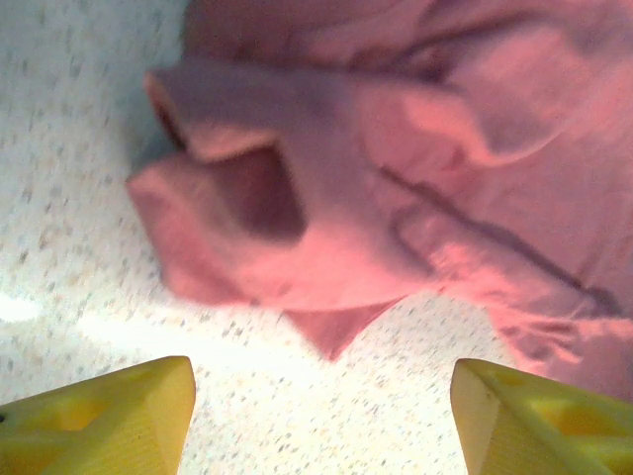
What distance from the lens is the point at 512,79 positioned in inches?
9.64

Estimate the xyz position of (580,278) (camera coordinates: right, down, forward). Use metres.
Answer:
(0.247, 0.039, 0.357)

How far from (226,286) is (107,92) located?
98mm

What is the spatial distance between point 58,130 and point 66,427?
135 millimetres

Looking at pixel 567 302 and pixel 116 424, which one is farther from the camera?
pixel 567 302

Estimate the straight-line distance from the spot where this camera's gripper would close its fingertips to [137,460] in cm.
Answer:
4.2

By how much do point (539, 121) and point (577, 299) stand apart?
0.17 meters

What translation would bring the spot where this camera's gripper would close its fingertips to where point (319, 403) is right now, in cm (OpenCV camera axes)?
(0.1, 7.9, 16.8)

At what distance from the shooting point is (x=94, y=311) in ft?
0.60

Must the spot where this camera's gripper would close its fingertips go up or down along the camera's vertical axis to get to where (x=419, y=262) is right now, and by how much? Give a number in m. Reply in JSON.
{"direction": "up", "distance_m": 0.020}

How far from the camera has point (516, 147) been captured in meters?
0.25

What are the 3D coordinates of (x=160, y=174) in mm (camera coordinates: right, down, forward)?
(-58, -23, 142)

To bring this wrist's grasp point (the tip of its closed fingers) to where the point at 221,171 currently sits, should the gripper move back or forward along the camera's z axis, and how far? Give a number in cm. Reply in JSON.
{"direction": "forward", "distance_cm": 4.2}

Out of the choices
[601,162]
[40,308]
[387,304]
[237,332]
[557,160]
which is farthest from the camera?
[601,162]

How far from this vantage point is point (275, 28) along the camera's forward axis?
0.586ft

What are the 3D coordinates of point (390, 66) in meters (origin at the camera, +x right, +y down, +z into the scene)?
(0.039, -0.091, 0.205)

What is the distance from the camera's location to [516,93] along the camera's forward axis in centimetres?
25.2

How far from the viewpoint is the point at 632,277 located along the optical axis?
1.314 ft

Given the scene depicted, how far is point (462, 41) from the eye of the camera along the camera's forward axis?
8.57 inches

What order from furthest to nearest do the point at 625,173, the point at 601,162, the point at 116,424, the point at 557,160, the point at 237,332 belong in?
the point at 625,173
the point at 601,162
the point at 557,160
the point at 237,332
the point at 116,424

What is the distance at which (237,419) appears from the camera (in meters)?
0.23

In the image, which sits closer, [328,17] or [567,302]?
[328,17]

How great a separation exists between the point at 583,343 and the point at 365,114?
1.173 feet

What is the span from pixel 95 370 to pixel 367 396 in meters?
0.18

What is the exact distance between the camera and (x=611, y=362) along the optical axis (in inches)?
17.00
